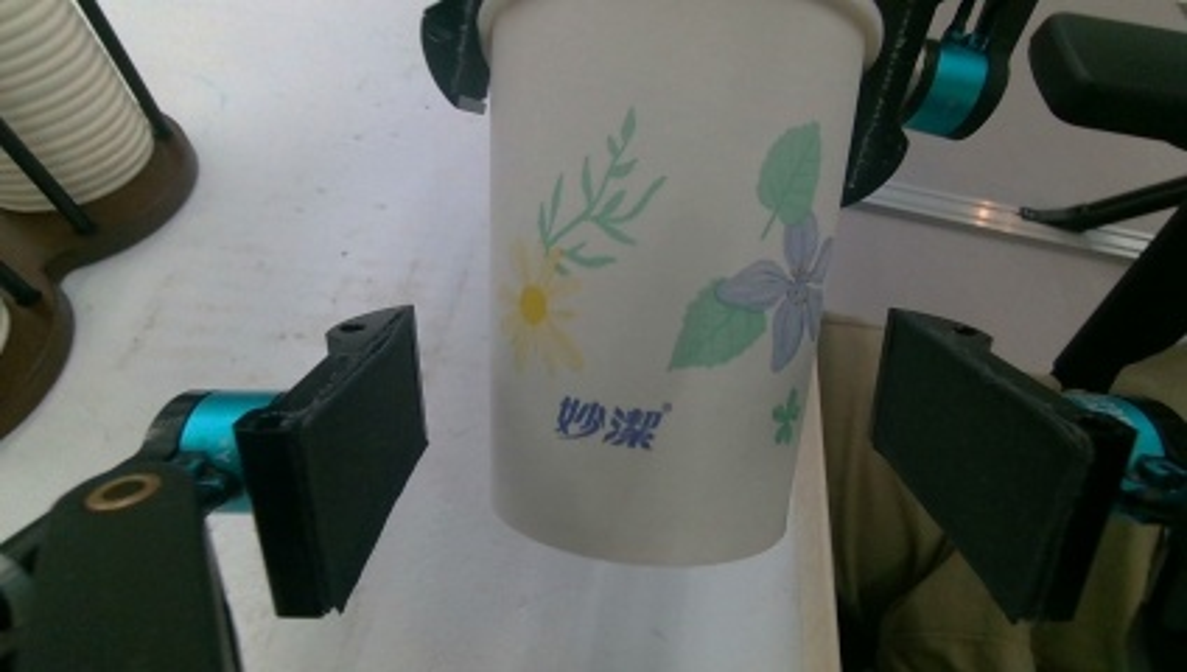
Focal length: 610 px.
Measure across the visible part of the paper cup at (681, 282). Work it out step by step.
Real size ≈ 5.0 cm
Endpoints: (494, 282), (824, 282)
Size in pixels = 824 - 494 = 330 px
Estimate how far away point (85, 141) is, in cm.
25.2
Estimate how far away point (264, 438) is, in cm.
6.7
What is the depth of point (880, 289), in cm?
106.1
